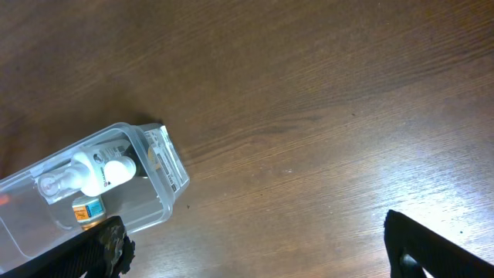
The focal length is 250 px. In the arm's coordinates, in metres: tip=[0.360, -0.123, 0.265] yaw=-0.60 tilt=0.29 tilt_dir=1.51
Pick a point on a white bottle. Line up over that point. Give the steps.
White bottle: pixel (85, 176)
Where the gripper would land: (275, 129)
Error right in the image ≈ -0.224 m
Error up in the image ≈ -0.049 m
Image right, in the arm's axes = (cos(yaw), sin(yaw)) = (cos(-0.60), sin(-0.60)) = (0.825, -0.565)
Image up, in the arm's axes = (-sin(yaw), cos(yaw)) = (0.565, 0.825)
Move = error right × image right + error up × image up = -0.224 × (0.825, -0.565) + (-0.049) × (0.565, 0.825) = (-0.212, 0.086) m
Goal = tip + move = (0.360, -0.123) + (-0.212, 0.086) = (0.148, -0.037) m
Length of the move = √((-0.212)² + 0.086²) = 0.229 m
Lined up already (within 0.02 m)? 0.229 ≥ 0.02, so no
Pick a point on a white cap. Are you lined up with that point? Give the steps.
White cap: pixel (120, 168)
Where the gripper would land: (275, 129)
Error right in the image ≈ -0.170 m
Error up in the image ≈ -0.034 m
Image right, in the arm's axes = (cos(yaw), sin(yaw)) = (cos(-0.60), sin(-0.60)) = (0.825, -0.565)
Image up, in the arm's axes = (-sin(yaw), cos(yaw)) = (0.565, 0.825)
Move = error right × image right + error up × image up = -0.170 × (0.825, -0.565) + (-0.034) × (0.565, 0.825) = (-0.159, 0.068) m
Goal = tip + move = (0.360, -0.123) + (-0.159, 0.068) = (0.201, -0.055) m
Length of the move = √((-0.159)² + 0.068²) = 0.173 m
Lined up (within 0.02 m)? 0.173 ≥ 0.02, so no
